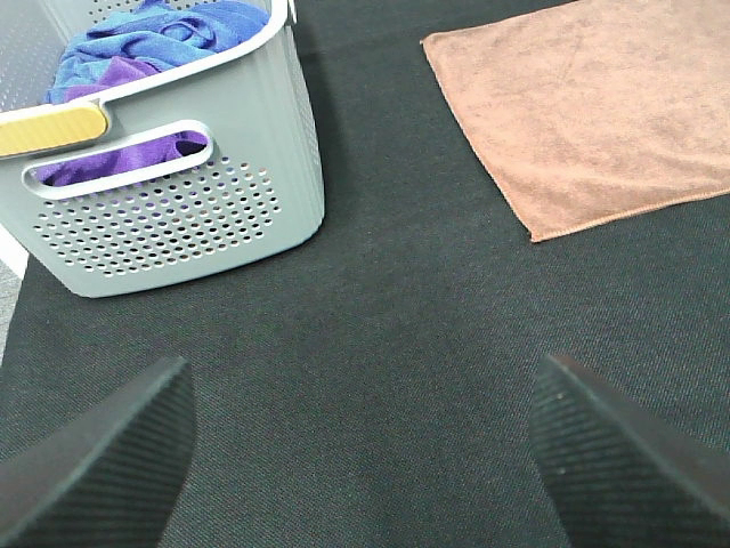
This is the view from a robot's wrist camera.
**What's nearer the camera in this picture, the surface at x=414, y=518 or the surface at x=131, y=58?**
The surface at x=414, y=518.

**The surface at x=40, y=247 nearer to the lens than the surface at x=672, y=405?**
No.

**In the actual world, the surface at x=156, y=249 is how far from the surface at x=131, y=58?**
239 millimetres.

